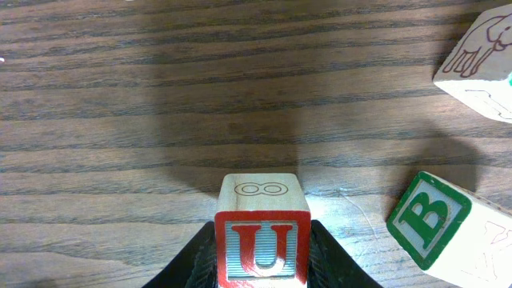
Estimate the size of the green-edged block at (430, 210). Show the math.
Physical size: about 2.9 cm
Edges: (404, 249), (448, 185)
Apparent size = sqrt((448 - 404)^2 + (249 - 185)^2) = 78 px
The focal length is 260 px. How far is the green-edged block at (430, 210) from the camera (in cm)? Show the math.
Depth = focal length * physical size / apparent size = 260 * 2.9 / 78 = 9.7 cm
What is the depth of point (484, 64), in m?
0.079
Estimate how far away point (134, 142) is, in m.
0.104
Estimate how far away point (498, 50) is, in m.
0.077
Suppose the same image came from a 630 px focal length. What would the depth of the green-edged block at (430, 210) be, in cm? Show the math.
Depth = focal length * physical size / apparent size = 630 * 2.9 / 78 = 23.4 cm
